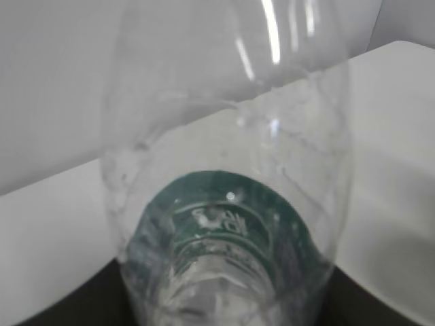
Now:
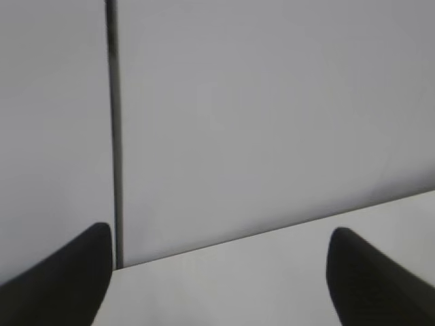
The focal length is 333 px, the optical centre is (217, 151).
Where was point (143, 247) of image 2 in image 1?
[8, 180]
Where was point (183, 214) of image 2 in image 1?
[57, 118]
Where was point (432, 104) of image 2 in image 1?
out of view
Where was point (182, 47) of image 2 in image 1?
out of view
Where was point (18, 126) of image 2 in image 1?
out of view
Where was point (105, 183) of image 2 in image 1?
out of view
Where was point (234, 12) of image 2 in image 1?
out of view
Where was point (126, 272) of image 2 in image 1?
out of view
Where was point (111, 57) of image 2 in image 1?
out of view
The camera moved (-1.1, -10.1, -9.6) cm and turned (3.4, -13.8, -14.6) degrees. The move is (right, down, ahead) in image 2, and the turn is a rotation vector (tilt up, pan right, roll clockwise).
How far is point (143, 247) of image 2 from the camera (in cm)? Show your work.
In image 1: (8, 180)
Lens distortion: small
Without the rotation = (8, 180) rotated by (-3.4, 13.8, 14.6) degrees = (103, 157)
Shift in y = 157 - 247 = -90 px
Pixels from centre = 157 - 151 = 6 px
Depth = (focal length * move down - pixels from centre * move ahead) / shift = (333 * (-10.1) - 6 * (-9.6)) / (-90) = (-3363.3 - (-57.6)) / (-90) = -3305.7 / (-90) = 36.7 cm
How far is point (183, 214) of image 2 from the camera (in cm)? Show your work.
In image 1: (57, 118)
Lens distortion: small
Without the rotation = (57, 118) rotated by (-3.4, 13.8, 14.6) degrees = (157, 113)
Shift in y = 113 - 214 = -101 px
Pixels from centre = 113 - 151 = -38 px
Depth = (focal length * move down - pixels from centre * move ahead) / shift = (333 * (-10.1) - (-38) * (-9.6)) / (-101) = (-3363.3 - 364.8) / (-101) = -3728.1 / (-101) = 36.9 cm
